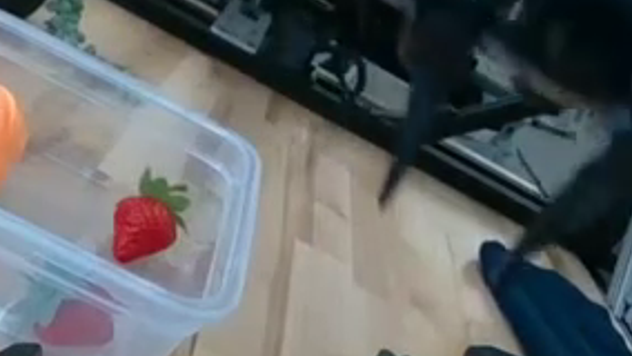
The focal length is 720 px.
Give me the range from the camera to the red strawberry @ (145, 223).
32.2 cm
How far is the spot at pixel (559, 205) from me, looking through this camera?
31.0 cm
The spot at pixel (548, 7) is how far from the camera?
29.5 cm
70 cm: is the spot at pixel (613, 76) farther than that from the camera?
no
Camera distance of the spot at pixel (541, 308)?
57.4 cm
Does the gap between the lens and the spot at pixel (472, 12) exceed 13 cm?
yes
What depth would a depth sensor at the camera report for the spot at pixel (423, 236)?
60.1 cm
